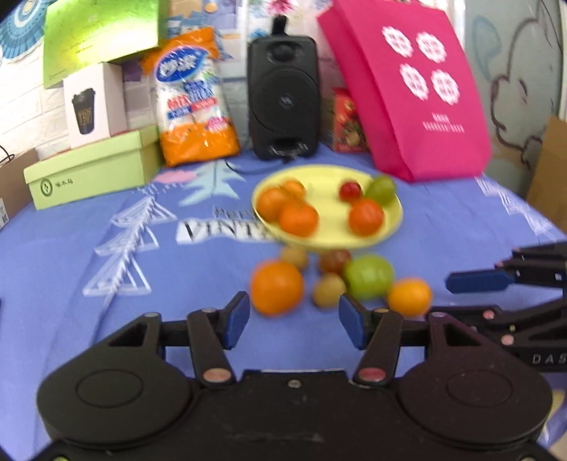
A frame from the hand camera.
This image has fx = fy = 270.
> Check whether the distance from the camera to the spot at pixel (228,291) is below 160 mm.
No
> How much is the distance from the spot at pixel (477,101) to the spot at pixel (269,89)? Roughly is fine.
About 449 mm
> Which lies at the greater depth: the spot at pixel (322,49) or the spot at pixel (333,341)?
The spot at pixel (322,49)
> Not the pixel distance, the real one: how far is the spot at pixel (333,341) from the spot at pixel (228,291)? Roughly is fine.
About 98 mm
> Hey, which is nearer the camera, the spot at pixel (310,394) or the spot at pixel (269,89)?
The spot at pixel (310,394)
